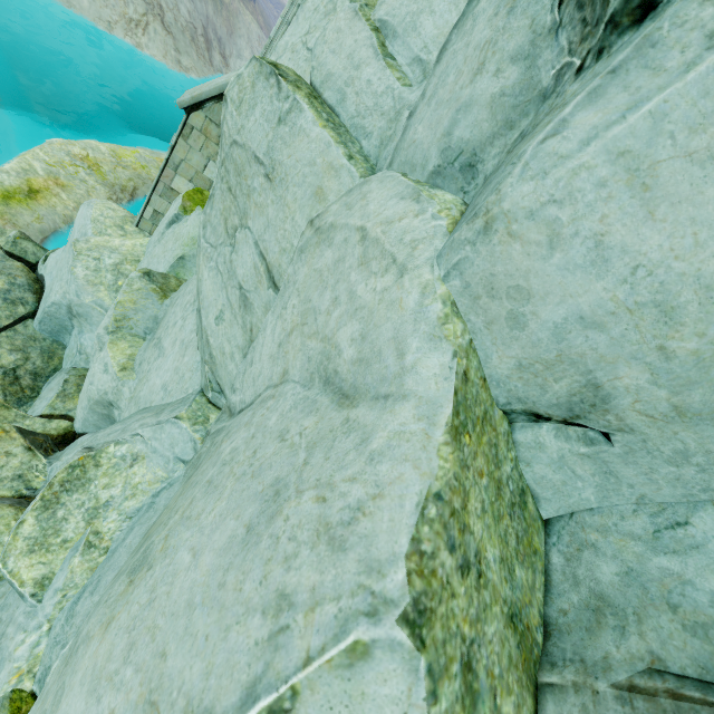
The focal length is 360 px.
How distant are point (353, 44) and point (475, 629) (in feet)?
9.35

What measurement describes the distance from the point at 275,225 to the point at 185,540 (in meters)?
1.88

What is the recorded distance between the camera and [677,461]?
2.87 ft

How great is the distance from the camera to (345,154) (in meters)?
2.00

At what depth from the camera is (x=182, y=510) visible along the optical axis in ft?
4.18

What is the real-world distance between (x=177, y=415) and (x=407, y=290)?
2.81 m

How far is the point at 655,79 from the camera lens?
26.7 inches

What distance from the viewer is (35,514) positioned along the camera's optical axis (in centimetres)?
272

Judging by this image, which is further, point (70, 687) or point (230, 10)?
point (230, 10)

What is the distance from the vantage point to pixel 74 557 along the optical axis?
266cm

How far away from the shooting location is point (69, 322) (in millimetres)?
7660

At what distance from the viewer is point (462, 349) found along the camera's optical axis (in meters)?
0.96

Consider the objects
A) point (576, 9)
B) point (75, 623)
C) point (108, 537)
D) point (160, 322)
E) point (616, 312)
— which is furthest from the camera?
point (160, 322)

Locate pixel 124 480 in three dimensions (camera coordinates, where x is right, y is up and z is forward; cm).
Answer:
(-196, -104, 300)

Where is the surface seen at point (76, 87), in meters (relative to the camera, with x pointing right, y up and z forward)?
(-17.25, 16.57, 21.95)

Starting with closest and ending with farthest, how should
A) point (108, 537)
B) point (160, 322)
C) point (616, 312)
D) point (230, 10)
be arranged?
point (616, 312), point (108, 537), point (160, 322), point (230, 10)

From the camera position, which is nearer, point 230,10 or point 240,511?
point 240,511

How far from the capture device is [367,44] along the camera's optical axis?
2104 mm

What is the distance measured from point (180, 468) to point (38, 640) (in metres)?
1.36

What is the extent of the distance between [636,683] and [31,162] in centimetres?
2108

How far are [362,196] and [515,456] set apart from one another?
1087 mm

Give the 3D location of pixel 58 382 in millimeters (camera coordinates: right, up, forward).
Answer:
(-6041, -508, 7227)

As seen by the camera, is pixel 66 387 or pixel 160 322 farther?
pixel 66 387
